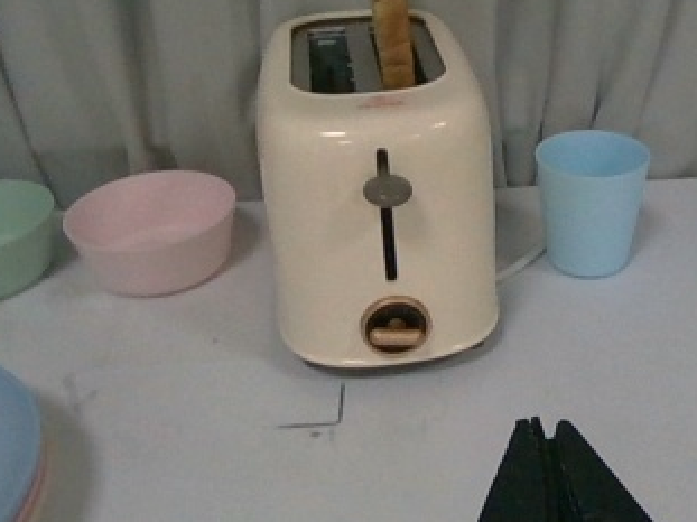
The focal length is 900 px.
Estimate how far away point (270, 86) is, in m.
0.513
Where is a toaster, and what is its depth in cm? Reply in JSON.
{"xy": [377, 175], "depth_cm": 45.8}
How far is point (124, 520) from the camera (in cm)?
43.9
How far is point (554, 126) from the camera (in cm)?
70.0
